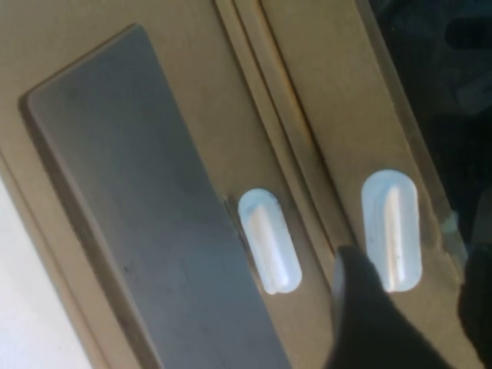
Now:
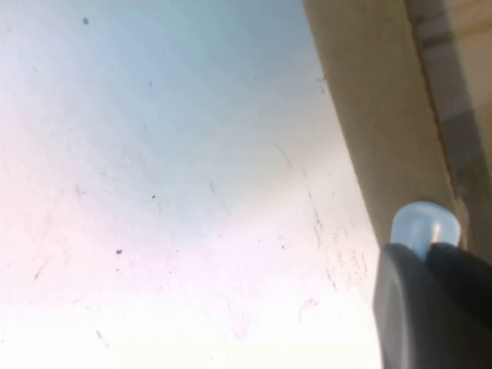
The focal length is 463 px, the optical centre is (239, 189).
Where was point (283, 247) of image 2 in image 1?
out of view
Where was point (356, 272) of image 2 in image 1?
out of view
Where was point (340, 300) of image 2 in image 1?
out of view
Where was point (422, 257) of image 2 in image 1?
on the gripper
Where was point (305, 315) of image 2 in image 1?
out of view
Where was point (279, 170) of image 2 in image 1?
out of view
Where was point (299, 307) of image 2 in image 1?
out of view
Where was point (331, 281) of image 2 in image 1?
out of view
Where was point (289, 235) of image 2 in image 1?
out of view
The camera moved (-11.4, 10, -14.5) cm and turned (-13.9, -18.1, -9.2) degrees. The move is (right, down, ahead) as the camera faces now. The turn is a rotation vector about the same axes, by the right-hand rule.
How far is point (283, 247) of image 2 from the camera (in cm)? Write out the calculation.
Match in image 1: out of view, so can't triangulate
Depth by eye ~ 34.7 cm
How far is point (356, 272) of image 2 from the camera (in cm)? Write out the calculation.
Match in image 1: out of view, so can't triangulate
Depth by eye ~ 40.4 cm
